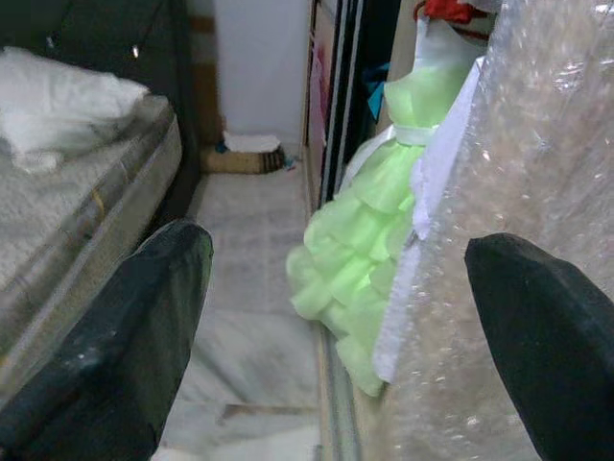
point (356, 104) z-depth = 990 millimetres
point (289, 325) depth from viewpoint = 1048 millimetres
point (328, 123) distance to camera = 997 millimetres
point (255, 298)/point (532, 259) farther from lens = point (255, 298)
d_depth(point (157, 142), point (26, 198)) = 360 millimetres
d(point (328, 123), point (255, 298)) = 528 millimetres
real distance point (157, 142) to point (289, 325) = 655 millimetres
